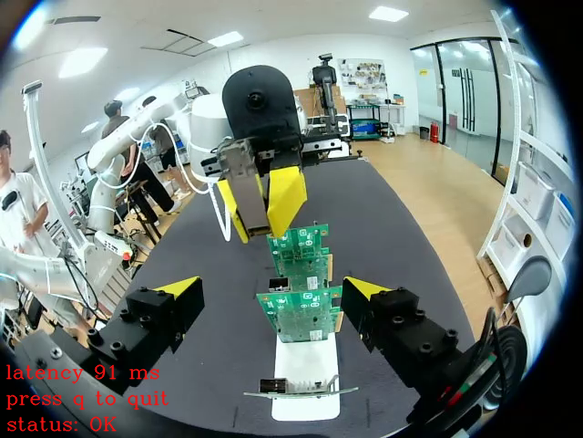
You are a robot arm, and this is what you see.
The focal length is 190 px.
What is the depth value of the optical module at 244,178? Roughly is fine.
Approximately 9 cm.
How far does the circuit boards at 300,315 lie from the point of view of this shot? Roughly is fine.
Approximately 15 cm.
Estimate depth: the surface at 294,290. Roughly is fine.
Approximately 25 cm.
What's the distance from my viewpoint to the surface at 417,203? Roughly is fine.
Approximately 149 cm.
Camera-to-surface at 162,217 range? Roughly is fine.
Approximately 237 cm.
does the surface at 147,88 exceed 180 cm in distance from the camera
Yes.
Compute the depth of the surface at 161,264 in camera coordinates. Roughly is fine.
Approximately 41 cm.
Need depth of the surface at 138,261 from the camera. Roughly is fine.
Approximately 151 cm.
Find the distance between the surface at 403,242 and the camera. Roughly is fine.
Approximately 32 cm.
